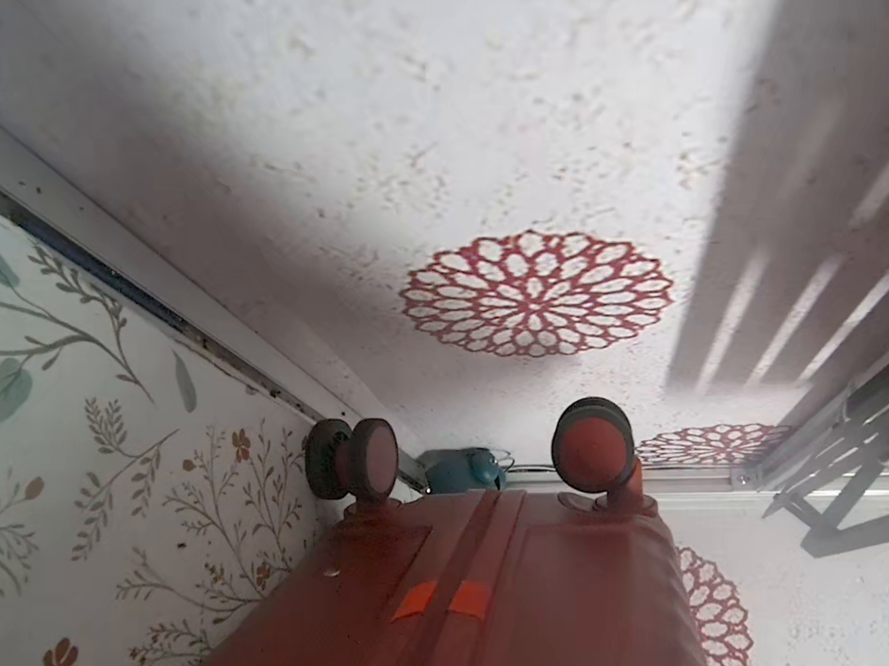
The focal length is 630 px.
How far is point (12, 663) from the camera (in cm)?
21.3
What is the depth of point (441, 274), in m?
0.344
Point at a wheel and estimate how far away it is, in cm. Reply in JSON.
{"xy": [330, 430], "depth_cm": 41.8}
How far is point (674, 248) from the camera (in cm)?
31.9
